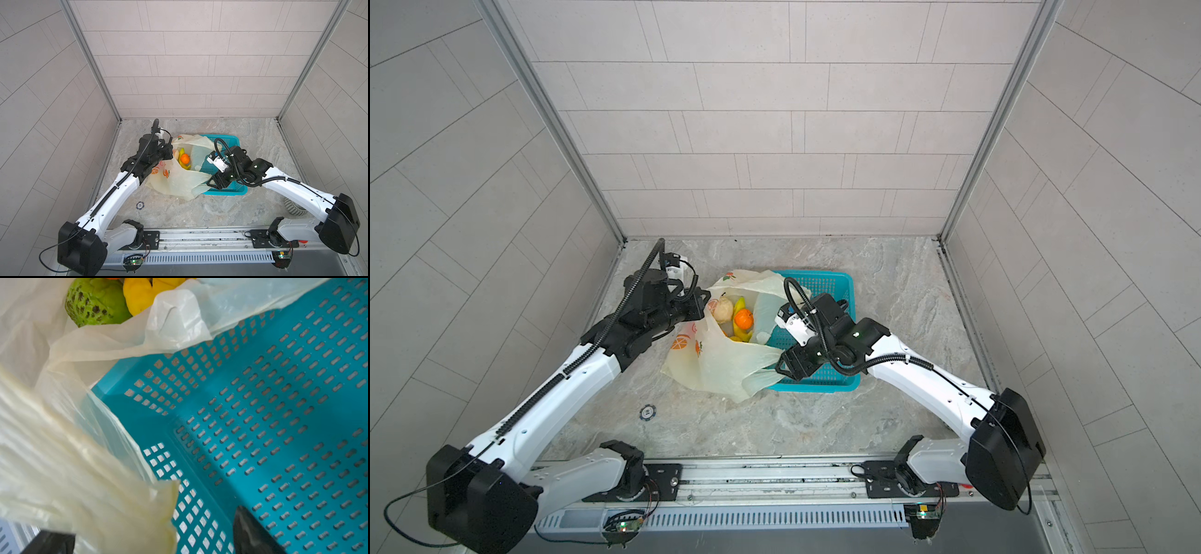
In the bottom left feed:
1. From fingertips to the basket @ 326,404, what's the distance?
about 199 mm
